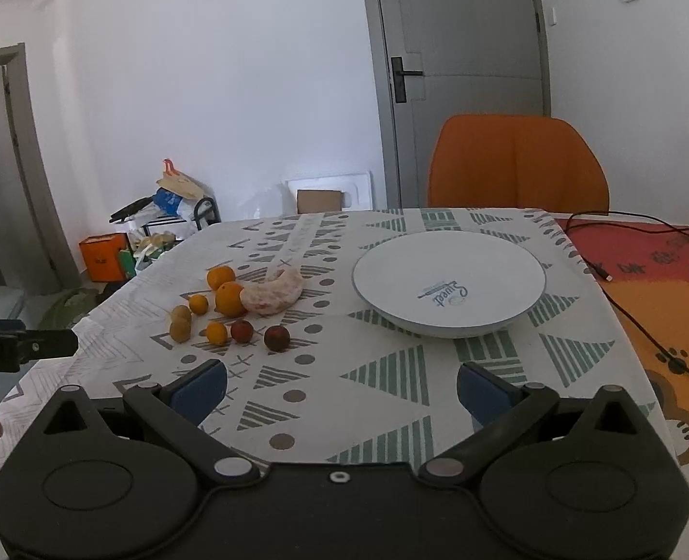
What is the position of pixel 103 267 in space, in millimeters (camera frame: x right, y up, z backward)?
(-1756, 86, -2217)

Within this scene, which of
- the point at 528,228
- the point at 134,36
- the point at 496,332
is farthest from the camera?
the point at 134,36

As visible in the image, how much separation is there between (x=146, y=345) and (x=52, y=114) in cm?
269.4

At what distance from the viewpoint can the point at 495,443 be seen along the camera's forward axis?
0.063m

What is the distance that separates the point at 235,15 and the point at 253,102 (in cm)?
51.9

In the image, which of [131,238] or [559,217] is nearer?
[559,217]

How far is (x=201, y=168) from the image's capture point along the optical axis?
6.299ft

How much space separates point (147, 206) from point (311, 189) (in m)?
1.023

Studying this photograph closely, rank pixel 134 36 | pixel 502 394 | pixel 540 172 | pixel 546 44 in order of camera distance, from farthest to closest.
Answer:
1. pixel 134 36
2. pixel 546 44
3. pixel 540 172
4. pixel 502 394

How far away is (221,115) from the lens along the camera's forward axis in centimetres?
175.1

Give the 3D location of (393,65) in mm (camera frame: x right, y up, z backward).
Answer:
(236, 1023, -1500)

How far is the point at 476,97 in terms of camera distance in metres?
1.505

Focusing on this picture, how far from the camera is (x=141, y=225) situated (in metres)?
1.963

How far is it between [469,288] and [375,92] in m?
1.514

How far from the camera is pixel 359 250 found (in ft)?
1.671

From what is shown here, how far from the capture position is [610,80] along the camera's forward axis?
0.850 meters

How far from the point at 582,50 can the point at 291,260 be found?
1.419 meters

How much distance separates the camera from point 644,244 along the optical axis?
17.41 inches

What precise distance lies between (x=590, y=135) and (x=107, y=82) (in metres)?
2.659

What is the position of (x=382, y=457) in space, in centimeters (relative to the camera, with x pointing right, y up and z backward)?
(2.6, -12.0, -22.4)

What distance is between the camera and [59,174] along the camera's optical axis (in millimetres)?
1979

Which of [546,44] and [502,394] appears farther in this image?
[546,44]

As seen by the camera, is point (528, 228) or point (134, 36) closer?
point (528, 228)
